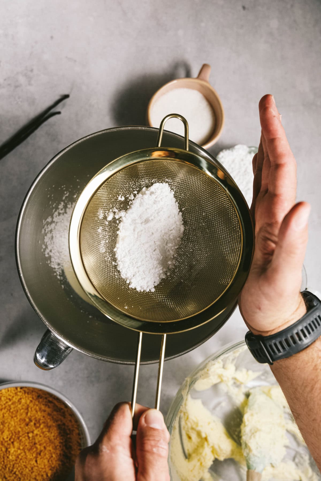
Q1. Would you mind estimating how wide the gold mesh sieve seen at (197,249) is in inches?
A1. 6.5 in

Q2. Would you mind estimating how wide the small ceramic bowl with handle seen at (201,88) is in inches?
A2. 3.5 in

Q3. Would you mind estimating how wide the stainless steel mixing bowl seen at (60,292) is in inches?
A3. 8.3 in

